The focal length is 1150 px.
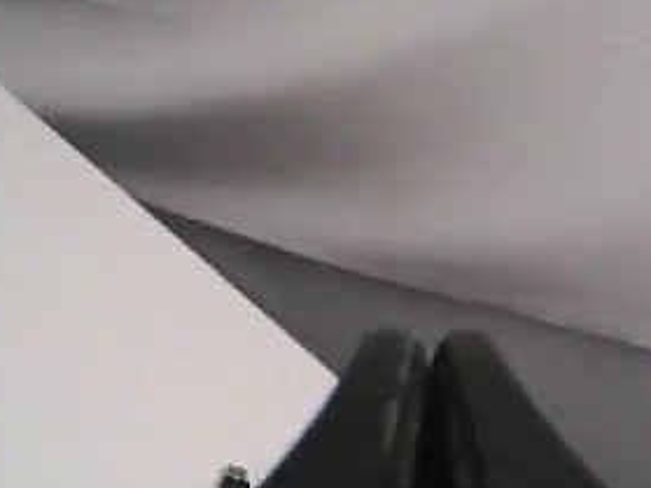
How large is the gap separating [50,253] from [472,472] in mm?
740

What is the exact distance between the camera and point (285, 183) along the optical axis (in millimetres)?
1040

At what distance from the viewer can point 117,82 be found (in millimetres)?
1068

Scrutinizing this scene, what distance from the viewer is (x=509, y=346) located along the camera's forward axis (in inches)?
38.61

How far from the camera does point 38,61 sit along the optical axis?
3.660 feet

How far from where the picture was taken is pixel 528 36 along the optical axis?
86.1 cm

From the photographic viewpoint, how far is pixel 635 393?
3.012 feet

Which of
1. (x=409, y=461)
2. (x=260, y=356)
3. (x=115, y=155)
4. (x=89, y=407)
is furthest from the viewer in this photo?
(x=115, y=155)

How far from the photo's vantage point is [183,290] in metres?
0.813

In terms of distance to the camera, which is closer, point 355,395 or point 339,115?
point 355,395

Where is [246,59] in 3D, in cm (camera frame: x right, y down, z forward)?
(-6.9, -15.9, 99.2)

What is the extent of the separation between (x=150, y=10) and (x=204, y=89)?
8.7 centimetres

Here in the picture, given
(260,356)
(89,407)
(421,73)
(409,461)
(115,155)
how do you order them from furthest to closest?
(115,155) → (421,73) → (260,356) → (89,407) → (409,461)

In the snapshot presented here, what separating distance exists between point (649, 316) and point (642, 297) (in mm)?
15

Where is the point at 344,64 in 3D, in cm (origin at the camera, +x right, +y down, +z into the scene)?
(1.5, -14.9, 94.8)

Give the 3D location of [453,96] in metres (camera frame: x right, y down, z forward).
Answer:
(0.103, -0.119, 0.917)

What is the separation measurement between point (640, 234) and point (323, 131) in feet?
0.950

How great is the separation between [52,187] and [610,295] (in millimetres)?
434

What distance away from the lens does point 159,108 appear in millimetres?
1053

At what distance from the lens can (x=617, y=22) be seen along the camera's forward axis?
2.689 ft

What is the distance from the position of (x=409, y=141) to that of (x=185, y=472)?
38.8 cm

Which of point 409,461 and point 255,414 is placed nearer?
point 409,461
